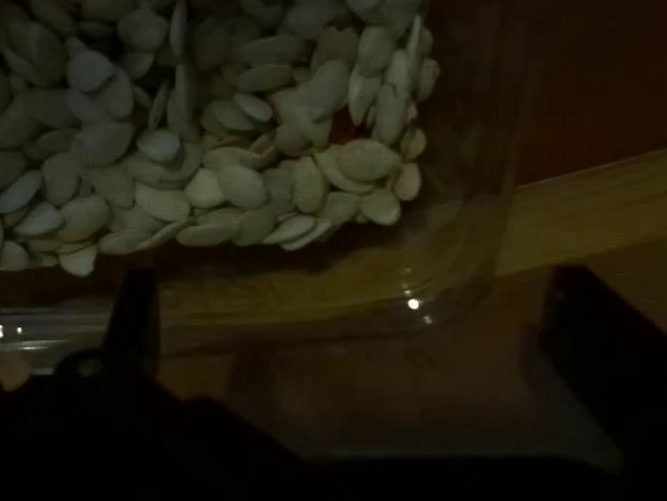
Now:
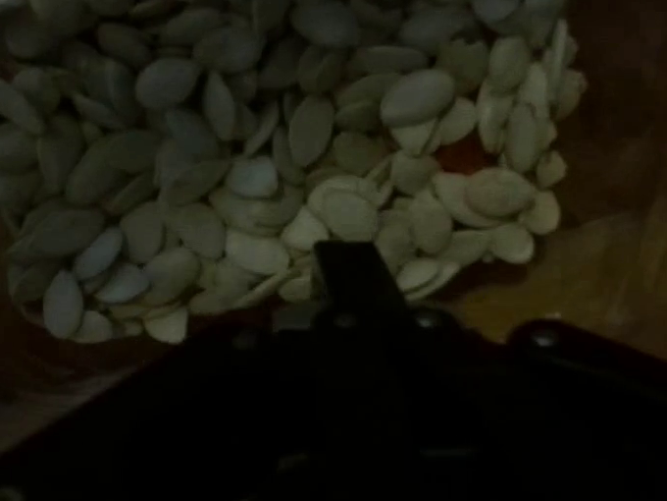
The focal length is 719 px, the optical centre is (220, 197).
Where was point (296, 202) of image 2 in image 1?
[196, 159]
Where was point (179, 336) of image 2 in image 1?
[86, 270]
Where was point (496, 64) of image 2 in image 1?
[364, 49]
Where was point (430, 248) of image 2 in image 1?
[306, 206]
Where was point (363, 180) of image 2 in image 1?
[252, 143]
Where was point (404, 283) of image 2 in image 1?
[280, 235]
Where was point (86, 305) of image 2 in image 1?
[6, 236]
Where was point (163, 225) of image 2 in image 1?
[78, 175]
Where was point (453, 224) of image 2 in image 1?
[328, 186]
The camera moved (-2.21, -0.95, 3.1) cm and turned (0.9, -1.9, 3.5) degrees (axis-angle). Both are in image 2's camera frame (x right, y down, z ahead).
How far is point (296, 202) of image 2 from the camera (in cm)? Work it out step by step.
Same point in image 1: (196, 159)
Lens distortion: small
With the camera's turn undone = (196, 159) rotated by (-0.9, 1.9, -3.5) degrees = (218, 171)
Disparity in x = 218 − 296 = -78 px
Pixels from centre = 218 − 220 = -2 px
Depth = (focal length × move right − pixels from centre × move ahead) / disparity = (719 × (-2.21) − (-2) × 3.1) / (-78) = (-1588.99 − (-6.2)) / (-78) = -1582.79 / (-78) = 20.3 cm
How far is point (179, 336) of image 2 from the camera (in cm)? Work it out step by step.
Same point in image 1: (86, 270)
Lens distortion: small
With the camera's turn undone = (86, 270) rotated by (-0.9, 1.9, -3.5) degrees = (115, 288)
Disparity in x = 115 − 179 = -64 px
Pixels from centre = 115 − 220 = -105 px
Depth = (focal length × move right − pixels from centre × move ahead) / disparity = (719 × (-2.21) − (-105) × 3.1) / (-64) = (-1588.99 − (-325.5)) / (-64) = -1263.49 / (-64) = 19.7 cm
